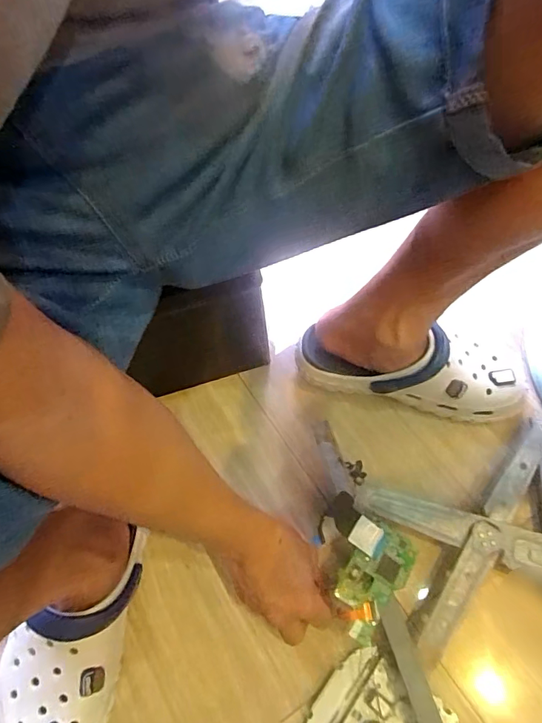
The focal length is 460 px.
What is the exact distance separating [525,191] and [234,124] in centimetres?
21.2

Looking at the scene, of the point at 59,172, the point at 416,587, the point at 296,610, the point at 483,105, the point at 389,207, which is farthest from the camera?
the point at 416,587

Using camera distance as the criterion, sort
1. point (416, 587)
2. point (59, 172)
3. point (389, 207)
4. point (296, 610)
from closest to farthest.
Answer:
point (59, 172), point (389, 207), point (296, 610), point (416, 587)

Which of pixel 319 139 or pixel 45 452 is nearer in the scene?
pixel 45 452

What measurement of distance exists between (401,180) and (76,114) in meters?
0.21

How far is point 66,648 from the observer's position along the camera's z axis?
40.6cm

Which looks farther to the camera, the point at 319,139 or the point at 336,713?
the point at 336,713

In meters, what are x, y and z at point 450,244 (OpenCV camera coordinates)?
(0.149, -0.098, 0.382)

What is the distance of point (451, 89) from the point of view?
263mm

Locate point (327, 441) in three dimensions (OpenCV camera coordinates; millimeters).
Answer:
(63, 90, 512)

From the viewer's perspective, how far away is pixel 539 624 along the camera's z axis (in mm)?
453

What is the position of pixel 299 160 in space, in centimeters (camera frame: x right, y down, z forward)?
(2.0, -13.9, 31.8)

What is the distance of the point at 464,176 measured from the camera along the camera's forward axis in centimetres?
28.2

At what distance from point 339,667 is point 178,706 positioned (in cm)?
16.2

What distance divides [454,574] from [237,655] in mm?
233

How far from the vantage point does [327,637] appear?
461mm

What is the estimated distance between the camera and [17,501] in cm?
23.6

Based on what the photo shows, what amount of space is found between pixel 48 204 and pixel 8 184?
24 mm

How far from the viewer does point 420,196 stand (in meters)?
0.31

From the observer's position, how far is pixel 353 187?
1.046 feet

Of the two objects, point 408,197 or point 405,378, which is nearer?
point 408,197

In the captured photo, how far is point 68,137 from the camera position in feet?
0.94

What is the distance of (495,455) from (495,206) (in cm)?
30.5
